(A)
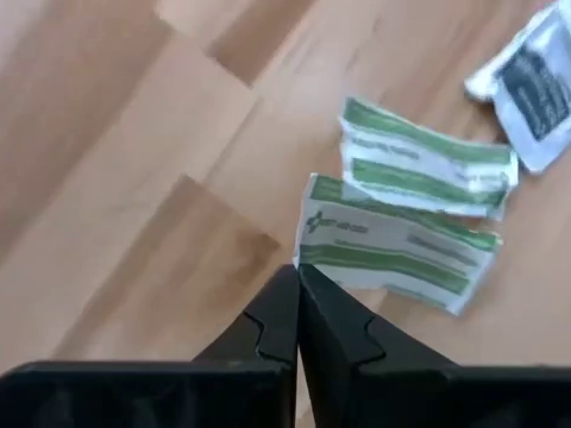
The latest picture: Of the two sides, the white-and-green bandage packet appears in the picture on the right.
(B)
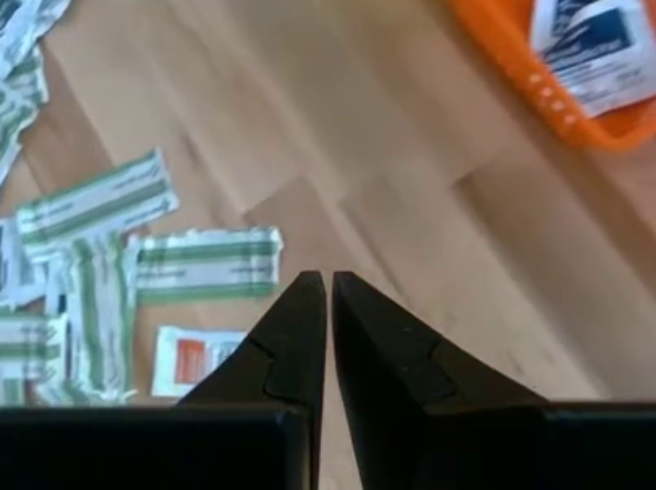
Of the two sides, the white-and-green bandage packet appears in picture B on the left.
